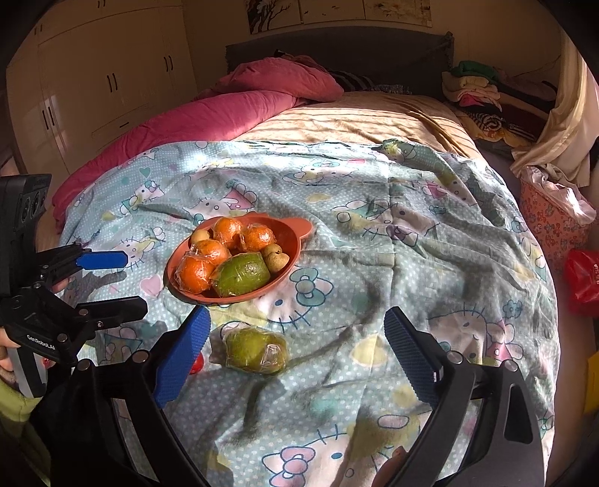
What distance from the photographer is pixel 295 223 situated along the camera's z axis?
26.2 centimetres

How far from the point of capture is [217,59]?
6.071ft

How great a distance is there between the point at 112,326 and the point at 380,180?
1.286 ft

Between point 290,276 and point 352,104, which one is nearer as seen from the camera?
point 290,276

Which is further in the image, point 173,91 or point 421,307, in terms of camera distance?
point 173,91

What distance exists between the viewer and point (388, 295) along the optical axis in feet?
0.589

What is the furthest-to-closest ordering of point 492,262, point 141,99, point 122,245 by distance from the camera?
point 141,99 → point 122,245 → point 492,262

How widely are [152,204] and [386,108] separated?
96.7 cm

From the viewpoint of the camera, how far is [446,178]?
31.6 cm

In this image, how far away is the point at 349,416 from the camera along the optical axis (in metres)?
0.129

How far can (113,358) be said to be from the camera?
17.1 cm

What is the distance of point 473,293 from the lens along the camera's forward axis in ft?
0.528

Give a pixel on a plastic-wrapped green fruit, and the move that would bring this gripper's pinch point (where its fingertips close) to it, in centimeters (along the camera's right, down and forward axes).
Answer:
[257, 350], offset (-3.0, 3.9, 2.5)

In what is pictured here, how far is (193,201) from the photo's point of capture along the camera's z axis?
0.347 m

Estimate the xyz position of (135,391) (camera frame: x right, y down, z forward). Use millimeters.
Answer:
(-53, 47, 50)

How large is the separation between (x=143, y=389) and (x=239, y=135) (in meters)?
0.741

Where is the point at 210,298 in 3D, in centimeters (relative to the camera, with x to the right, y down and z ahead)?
(-8.3, 4.9, 20.6)

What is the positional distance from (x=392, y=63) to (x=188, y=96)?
2.334m
